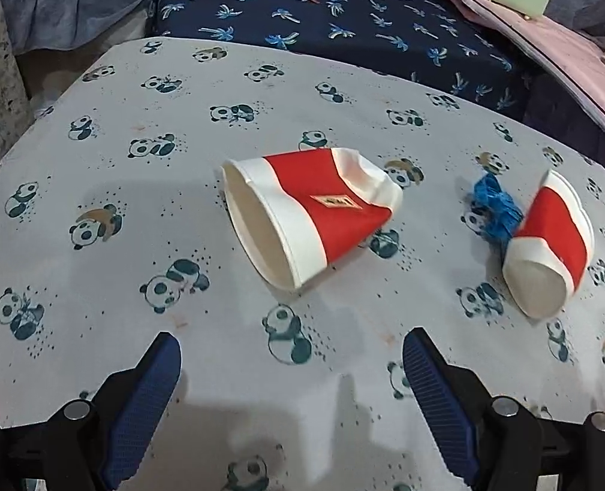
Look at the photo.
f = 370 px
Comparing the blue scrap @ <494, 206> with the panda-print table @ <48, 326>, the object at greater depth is the blue scrap.
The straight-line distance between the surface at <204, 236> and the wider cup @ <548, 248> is 8 in.
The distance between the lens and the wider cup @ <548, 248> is 7 in.
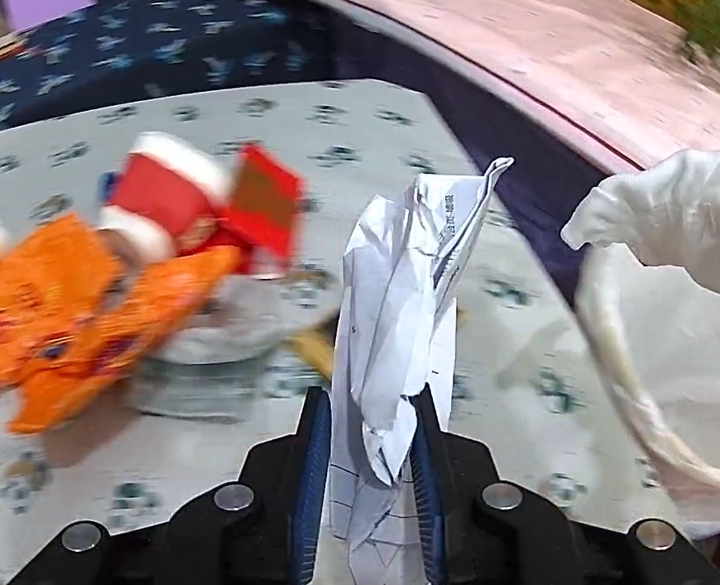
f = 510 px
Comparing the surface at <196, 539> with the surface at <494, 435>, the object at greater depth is the surface at <494, 435>.
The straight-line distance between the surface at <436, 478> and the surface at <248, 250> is 10 in.
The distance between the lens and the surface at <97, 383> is 9 in.
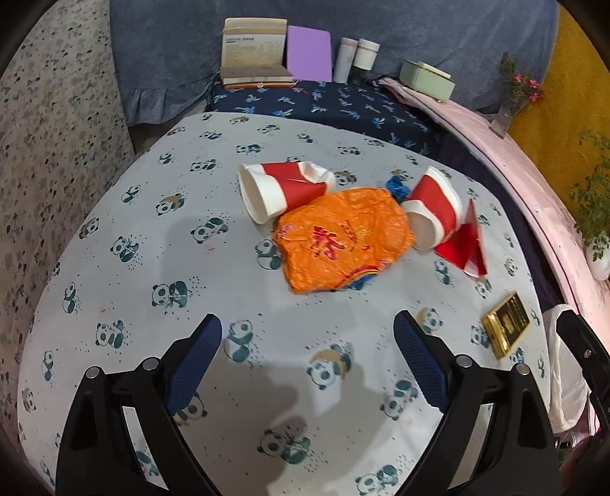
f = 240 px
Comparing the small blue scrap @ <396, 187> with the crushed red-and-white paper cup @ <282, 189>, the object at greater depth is the small blue scrap.
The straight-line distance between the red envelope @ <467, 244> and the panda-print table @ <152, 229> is 14 in.
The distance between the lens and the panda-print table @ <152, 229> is 8 in.
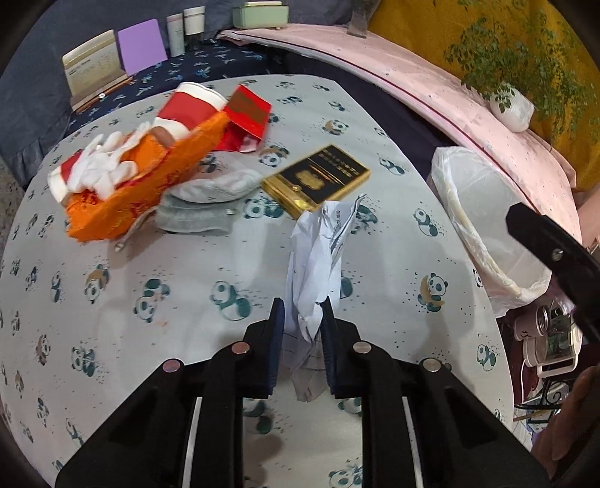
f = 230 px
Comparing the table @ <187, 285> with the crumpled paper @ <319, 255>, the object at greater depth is the table.
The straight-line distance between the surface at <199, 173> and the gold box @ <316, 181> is 5 in.
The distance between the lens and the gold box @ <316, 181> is 8 in.
